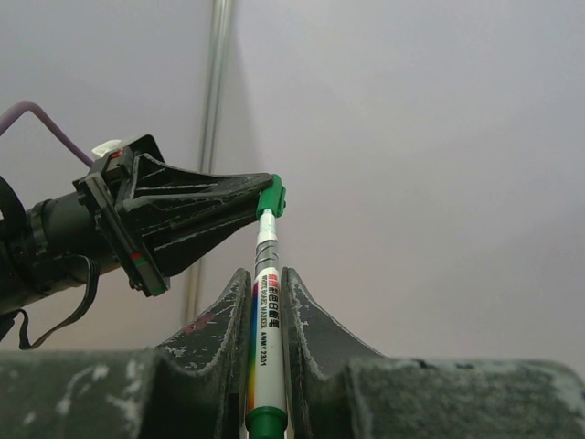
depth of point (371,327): 31.2 in
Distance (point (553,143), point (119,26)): 31.3 in
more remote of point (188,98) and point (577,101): point (188,98)
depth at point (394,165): 30.1 in
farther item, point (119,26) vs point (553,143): point (119,26)
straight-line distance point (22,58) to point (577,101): 34.2 in
